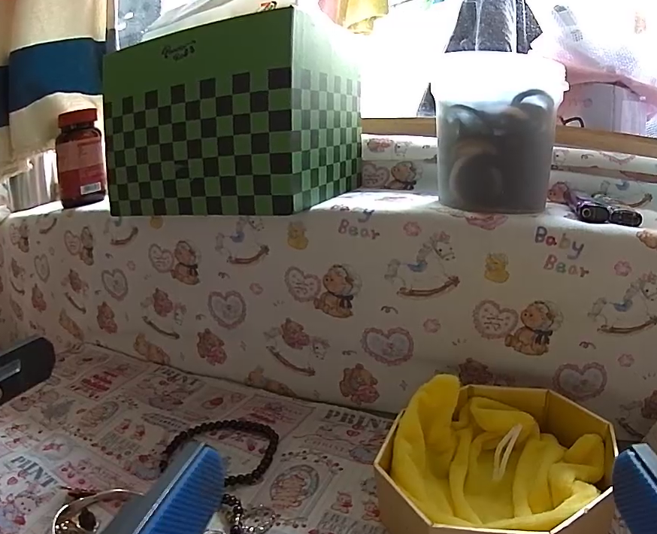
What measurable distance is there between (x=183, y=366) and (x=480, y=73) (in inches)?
13.14

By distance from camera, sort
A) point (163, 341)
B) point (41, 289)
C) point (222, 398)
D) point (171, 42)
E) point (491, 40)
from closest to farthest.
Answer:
point (171, 42) → point (222, 398) → point (163, 341) → point (41, 289) → point (491, 40)

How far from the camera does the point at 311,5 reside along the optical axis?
30.3 cm

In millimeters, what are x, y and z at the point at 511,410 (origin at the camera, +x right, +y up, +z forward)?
(107, -84, 247)

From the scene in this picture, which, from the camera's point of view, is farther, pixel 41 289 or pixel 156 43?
pixel 41 289

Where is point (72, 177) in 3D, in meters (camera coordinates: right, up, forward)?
(-0.273, 0.097, 0.426)

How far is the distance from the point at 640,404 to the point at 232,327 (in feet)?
1.01

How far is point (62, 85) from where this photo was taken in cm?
40.3

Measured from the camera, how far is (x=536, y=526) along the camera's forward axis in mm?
149

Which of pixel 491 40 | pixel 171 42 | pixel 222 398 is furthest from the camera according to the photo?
pixel 491 40

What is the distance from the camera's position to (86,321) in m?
0.44

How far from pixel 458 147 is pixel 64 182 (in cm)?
39.4

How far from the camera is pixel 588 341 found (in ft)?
0.83

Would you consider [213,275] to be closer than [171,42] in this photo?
No

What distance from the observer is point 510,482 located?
0.679 feet

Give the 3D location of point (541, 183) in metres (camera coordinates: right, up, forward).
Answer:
(0.137, 0.057, 0.276)

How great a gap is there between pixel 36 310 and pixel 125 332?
168 mm

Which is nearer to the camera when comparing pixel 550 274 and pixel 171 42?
pixel 550 274

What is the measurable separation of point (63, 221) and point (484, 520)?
0.45 metres

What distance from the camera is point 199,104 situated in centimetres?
28.7

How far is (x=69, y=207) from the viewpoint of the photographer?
0.44 metres

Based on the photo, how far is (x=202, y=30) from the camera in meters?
0.27
